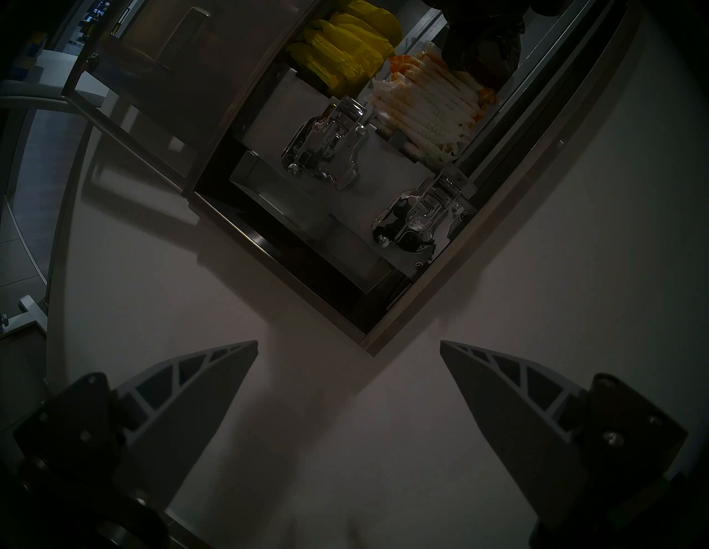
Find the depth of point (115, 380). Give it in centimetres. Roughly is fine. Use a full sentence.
The distance between the lens and point (115, 380) is 48 centimetres.

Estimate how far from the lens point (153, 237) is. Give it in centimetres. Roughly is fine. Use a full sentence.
Point (153, 237) lies at roughly 39 centimetres from the camera.

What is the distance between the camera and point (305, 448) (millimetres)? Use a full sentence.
In camera coordinates, point (305, 448) has a depth of 422 millimetres.

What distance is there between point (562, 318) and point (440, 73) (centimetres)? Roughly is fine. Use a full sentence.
A string stretched from point (562, 318) to point (440, 73) would measure 32 centimetres.

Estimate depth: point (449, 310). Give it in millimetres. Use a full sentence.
The camera sees point (449, 310) at a depth of 336 millimetres.

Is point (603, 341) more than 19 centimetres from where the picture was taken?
Yes

